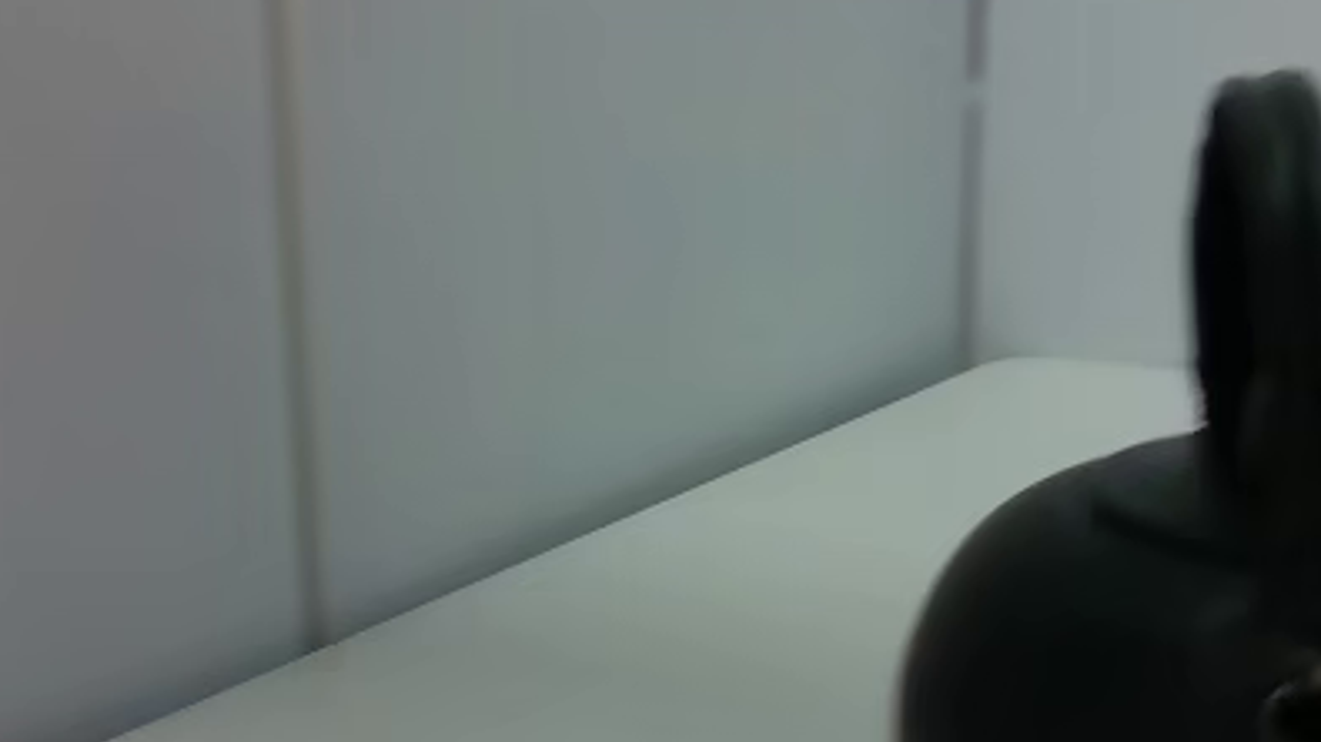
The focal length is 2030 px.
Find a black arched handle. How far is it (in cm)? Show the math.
Position in the image: (1292, 416)
Endpoints: (1242, 82), (1319, 635)
Apparent size = sqrt((1319 - 1242)**2 + (635 - 82)**2) = 558 px
Actual size ~ 8.8 cm
Depth = focal length * actual size / apparent size = 2030 * 8.8 / 558 = 32.0 cm
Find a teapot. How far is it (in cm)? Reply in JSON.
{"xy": [1285, 716], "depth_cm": 25.3}
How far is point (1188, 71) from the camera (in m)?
0.779
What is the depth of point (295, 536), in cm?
53.9
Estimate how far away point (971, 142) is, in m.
0.824
